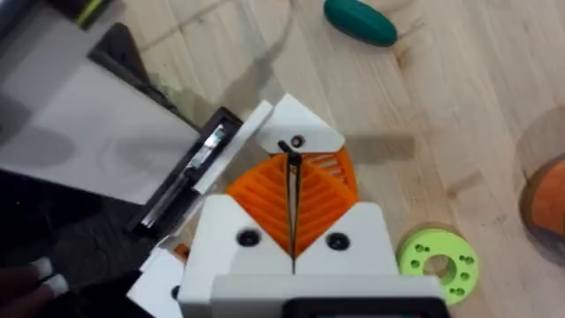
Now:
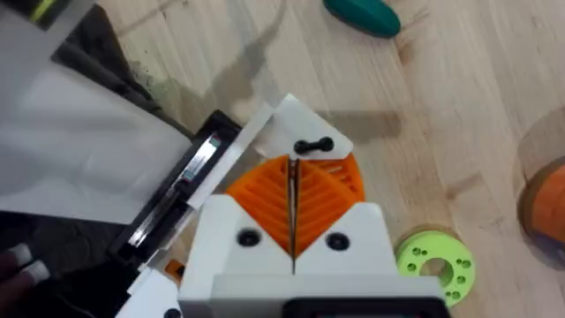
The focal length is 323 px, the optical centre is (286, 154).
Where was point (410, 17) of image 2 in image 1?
[407, 26]
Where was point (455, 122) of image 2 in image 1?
[453, 123]
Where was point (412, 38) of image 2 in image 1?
[409, 46]
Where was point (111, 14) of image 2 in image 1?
[135, 32]
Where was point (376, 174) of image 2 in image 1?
[379, 174]
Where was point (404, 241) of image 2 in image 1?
[407, 239]
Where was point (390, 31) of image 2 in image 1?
[388, 40]
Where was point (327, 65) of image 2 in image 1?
[330, 73]
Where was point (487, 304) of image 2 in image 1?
[493, 301]
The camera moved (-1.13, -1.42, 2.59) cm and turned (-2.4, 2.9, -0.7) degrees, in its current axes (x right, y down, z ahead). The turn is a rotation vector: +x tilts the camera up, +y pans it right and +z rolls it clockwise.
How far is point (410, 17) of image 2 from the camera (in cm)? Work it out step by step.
In image 1: (407, 26)
Lens distortion: small
With the camera's turn undone = (407, 26) rotated by (2.4, -2.9, 0.7) degrees = (392, 14)
Parallax in x = 392 - 410 = -18 px
Pixels from centre = 392 - 286 = 106 px
Depth = (focal length * move right - pixels from centre * move ahead) / parallax = (323 * (-1.13) - 106 * 2.59) / (-18) = (-364.99 - 274.54) / (-18) = -639.53 / (-18) = 35.5 cm
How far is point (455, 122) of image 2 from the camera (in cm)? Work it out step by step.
In image 1: (453, 123)
Lens distortion: small
With the camera's turn undone = (453, 123) rotated by (2.4, -2.9, 0.7) degrees = (434, 112)
Parallax in x = 434 - 455 = -21 px
Pixels from centre = 434 - 286 = 148 px
Depth = (focal length * move right - pixels from centre * move ahead) / parallax = (323 * (-1.13) - 148 * 2.59) / (-21) = (-364.99 - 383.32) / (-21) = -748.31 / (-21) = 35.6 cm
